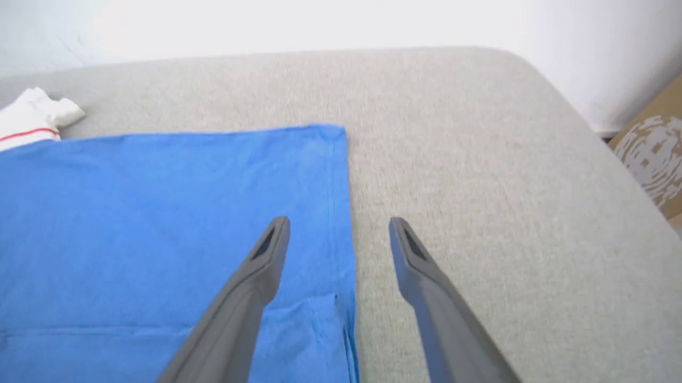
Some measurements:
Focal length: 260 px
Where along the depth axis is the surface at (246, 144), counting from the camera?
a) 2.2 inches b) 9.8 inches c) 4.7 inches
b)
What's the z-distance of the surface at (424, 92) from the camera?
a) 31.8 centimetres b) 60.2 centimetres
a)
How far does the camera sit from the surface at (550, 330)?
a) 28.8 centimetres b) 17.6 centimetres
b)
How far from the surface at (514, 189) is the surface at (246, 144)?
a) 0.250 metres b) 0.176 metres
a)
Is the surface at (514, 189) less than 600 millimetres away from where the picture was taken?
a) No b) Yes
b)
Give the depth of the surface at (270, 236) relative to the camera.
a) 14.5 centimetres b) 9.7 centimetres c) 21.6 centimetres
b)
